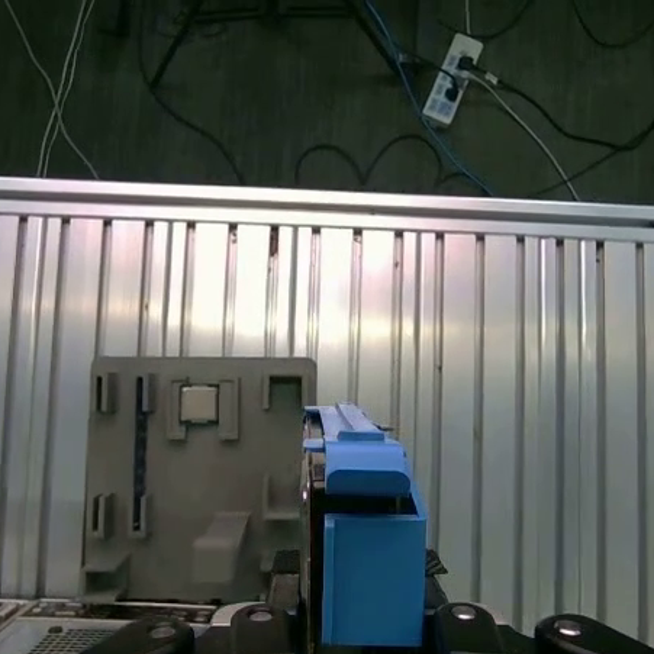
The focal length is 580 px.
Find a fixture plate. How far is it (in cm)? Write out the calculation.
Position in the image: (202, 464)
Edges: (196, 602), (202, 359)
Apparent size = √((202 - 196)² + (602 - 359)²) = 243 px
Physical size ≈ 22.0 cm
Depth = focal length × physical size / apparent size = 580 × 22.0 / 243 = 52.5 cm
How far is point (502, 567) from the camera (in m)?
0.534
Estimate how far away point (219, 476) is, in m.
0.523
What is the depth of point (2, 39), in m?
1.438
